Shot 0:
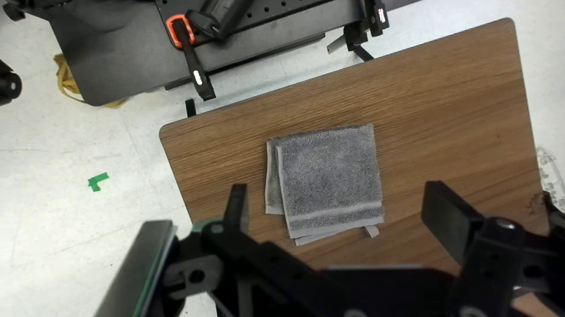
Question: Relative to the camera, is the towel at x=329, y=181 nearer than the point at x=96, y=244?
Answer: Yes

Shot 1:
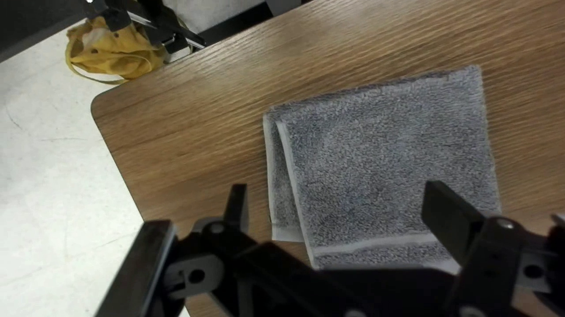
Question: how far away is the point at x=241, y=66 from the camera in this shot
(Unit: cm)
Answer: About 30.4 centimetres

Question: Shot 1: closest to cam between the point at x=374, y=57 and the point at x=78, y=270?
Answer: The point at x=374, y=57

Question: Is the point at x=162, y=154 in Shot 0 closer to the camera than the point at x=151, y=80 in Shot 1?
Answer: No

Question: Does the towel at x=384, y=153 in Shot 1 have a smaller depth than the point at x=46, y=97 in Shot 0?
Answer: Yes

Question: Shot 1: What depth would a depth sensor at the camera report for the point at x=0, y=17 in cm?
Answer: About 27.0 centimetres

